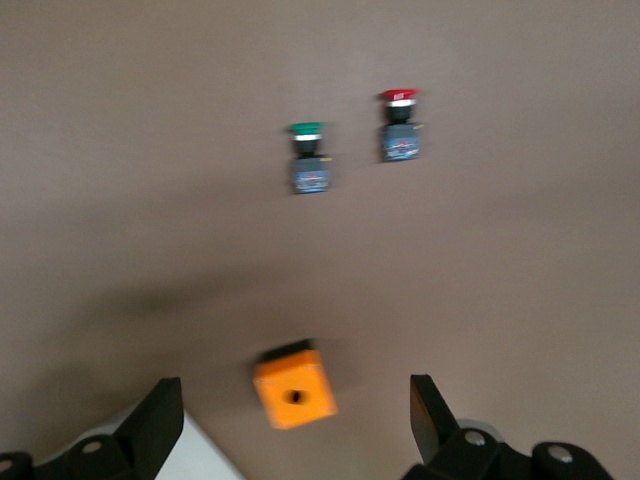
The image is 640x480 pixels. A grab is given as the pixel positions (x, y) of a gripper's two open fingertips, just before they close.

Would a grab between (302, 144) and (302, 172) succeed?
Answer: No

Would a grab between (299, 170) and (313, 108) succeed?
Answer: No

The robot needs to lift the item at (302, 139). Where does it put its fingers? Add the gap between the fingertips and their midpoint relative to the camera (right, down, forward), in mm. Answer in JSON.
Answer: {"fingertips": [[284, 159], [332, 157]], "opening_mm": 57, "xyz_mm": [-16, -97, 452]}

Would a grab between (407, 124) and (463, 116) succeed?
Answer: No

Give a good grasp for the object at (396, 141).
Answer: [[374, 127], [419, 123]]

